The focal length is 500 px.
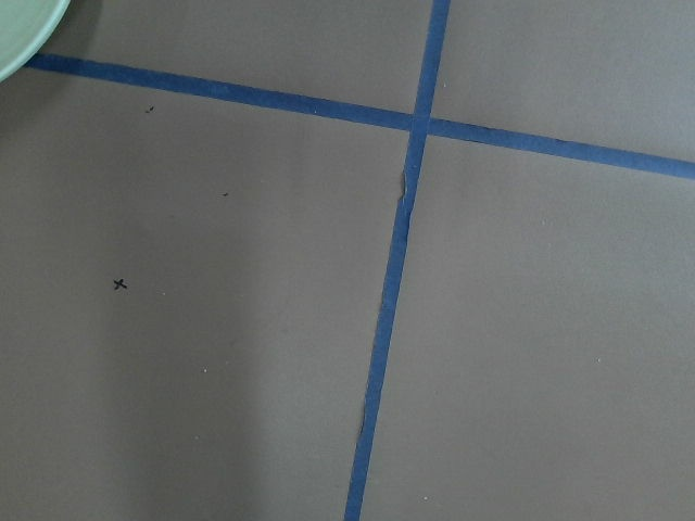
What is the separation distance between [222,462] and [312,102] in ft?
0.771

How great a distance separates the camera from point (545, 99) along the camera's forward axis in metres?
0.306

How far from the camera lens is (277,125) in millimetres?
300

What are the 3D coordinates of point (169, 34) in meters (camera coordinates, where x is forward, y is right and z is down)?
(0.291, -0.104, -0.130)

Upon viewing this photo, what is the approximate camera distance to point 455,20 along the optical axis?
0.976 ft

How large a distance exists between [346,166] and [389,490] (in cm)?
21.4

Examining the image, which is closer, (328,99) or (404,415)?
(328,99)

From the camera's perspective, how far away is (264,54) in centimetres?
29.5

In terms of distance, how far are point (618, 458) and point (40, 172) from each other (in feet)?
1.353

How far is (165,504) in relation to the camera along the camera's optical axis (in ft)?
1.072

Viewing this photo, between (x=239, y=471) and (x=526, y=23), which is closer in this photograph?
(x=526, y=23)

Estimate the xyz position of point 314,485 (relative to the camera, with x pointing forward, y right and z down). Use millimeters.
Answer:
(330, -23, 149)

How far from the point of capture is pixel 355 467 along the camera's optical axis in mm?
330

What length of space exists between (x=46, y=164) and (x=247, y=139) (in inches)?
4.69

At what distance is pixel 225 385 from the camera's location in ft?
1.046

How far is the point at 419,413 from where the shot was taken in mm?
328

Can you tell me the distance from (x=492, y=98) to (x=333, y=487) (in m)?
0.268

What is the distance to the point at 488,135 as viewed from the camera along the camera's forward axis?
0.307 meters

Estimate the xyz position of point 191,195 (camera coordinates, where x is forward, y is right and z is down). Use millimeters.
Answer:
(303, -95, -38)

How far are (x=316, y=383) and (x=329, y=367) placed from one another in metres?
0.014
